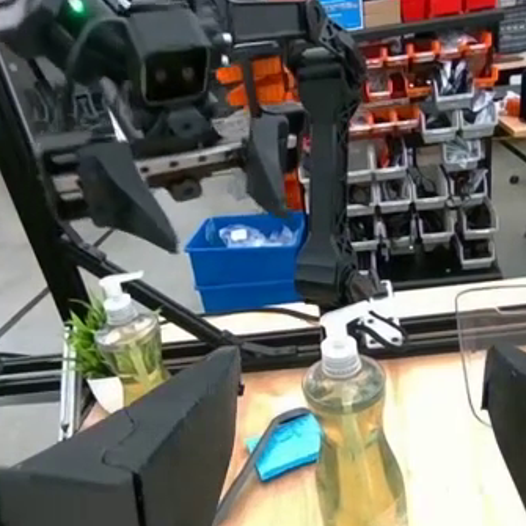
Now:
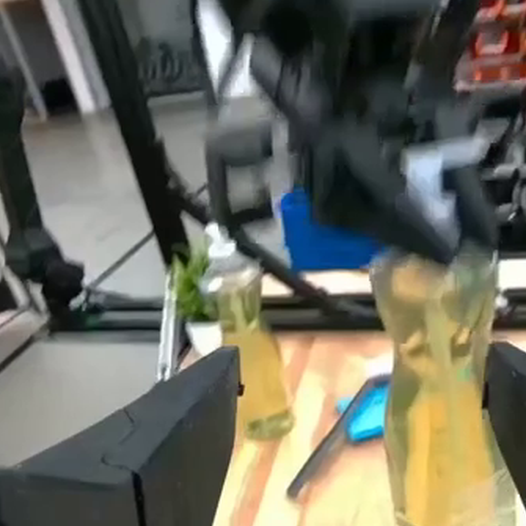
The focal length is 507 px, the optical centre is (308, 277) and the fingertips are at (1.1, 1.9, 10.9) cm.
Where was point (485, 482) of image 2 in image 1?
[389, 497]
